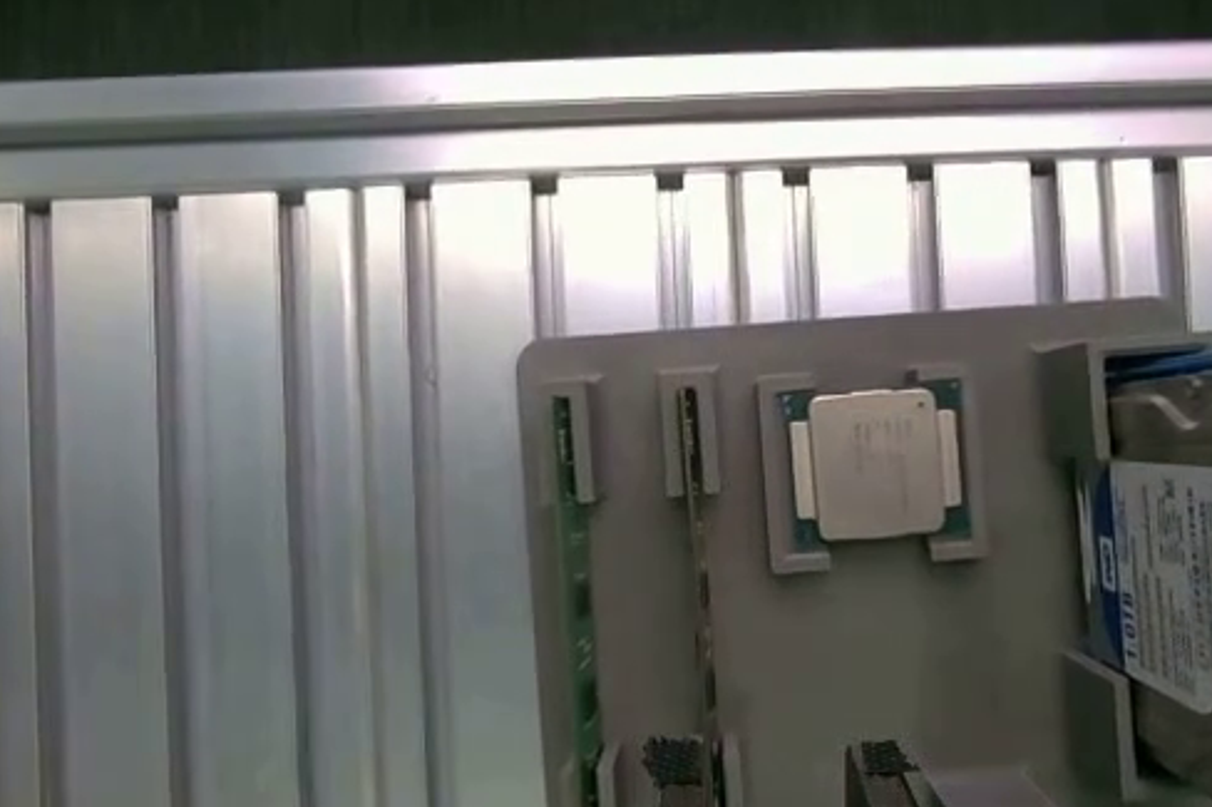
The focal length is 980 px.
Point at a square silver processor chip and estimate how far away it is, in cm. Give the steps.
Position in the image: (872, 438)
Opposite edges: (871, 394), (884, 537)
Size in pixels = √((884 − 871)² + (537 − 394)²) = 144 px
Real size ≈ 4.2 cm
Distance from the camera = focal length × real size ÷ size in pixels = 980 × 4.2 ÷ 144 = 28.6 cm
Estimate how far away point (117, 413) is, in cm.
30.3
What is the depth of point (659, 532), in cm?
29.8
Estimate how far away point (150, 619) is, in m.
0.30
